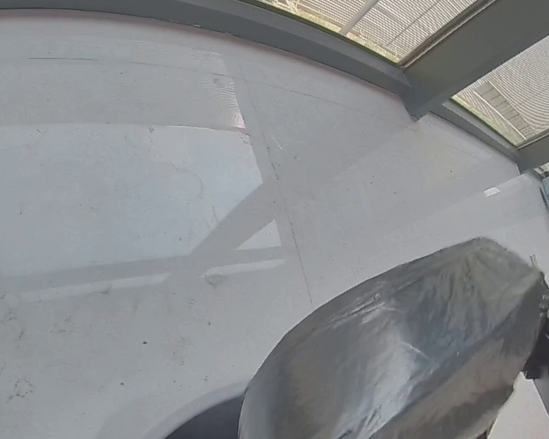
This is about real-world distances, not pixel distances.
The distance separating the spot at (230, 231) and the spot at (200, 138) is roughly 16.1 cm.
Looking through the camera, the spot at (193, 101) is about 53.8 cm away.
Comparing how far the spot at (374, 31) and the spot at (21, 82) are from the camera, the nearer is the spot at (21, 82).
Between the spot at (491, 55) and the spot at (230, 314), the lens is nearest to the spot at (230, 314).
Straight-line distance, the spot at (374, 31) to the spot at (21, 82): 85.8 cm.
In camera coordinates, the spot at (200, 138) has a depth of 51.4 cm.
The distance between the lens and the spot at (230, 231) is 47.8 cm.
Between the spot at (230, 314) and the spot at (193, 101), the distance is 35.7 cm.
